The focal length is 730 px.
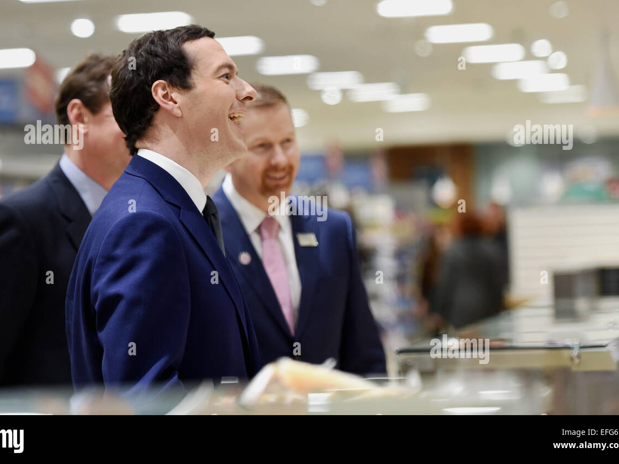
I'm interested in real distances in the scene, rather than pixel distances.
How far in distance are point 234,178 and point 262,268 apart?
266 mm

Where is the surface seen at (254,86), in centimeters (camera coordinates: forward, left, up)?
(181, 14, 36)

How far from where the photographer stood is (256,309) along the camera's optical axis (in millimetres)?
1721

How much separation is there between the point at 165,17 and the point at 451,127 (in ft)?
41.5

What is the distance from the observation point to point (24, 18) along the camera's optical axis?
271 inches

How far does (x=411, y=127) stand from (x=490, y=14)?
6.53 metres

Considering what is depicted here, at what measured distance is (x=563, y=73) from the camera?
1101 centimetres

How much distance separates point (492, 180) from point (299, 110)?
5.19m

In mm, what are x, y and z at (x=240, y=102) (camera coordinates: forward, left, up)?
(1311, 124, 232)

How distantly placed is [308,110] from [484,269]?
26.1 ft

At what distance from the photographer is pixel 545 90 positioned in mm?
12237

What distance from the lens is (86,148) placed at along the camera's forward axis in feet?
5.03

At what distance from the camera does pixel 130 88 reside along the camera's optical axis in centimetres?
130

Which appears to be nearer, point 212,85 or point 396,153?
point 212,85

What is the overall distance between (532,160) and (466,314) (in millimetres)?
10694

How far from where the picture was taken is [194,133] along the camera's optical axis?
130 centimetres

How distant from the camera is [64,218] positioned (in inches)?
60.8

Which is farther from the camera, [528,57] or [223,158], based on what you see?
[528,57]

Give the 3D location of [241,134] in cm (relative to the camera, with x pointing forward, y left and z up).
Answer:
(135, 12, 18)

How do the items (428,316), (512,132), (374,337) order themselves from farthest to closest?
(512,132) → (428,316) → (374,337)

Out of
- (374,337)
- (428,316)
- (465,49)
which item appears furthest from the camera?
(465,49)

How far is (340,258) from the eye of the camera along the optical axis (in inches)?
76.2

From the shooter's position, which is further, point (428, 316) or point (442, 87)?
point (442, 87)
